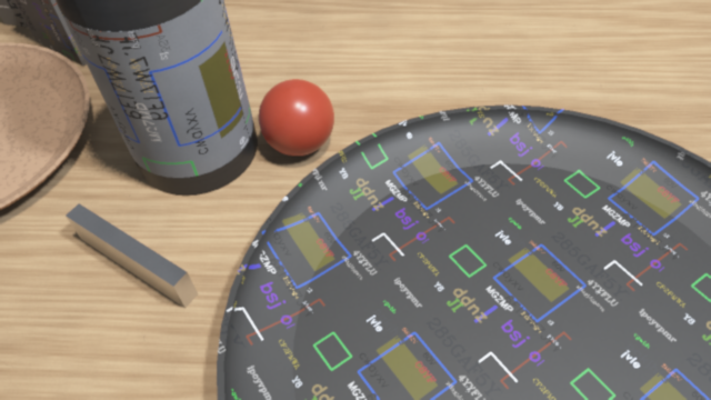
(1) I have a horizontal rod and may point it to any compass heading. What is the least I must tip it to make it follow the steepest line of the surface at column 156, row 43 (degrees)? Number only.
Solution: 90
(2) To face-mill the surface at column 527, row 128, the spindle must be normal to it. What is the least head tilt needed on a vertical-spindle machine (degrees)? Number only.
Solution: 29
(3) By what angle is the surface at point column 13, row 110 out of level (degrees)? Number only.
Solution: 0
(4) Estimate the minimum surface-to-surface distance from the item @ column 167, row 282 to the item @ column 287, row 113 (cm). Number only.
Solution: 8
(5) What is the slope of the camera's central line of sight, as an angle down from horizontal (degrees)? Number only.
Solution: 52
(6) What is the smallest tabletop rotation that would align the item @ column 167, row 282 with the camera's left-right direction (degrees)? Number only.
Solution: 34
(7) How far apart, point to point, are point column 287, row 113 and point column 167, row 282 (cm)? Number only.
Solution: 10
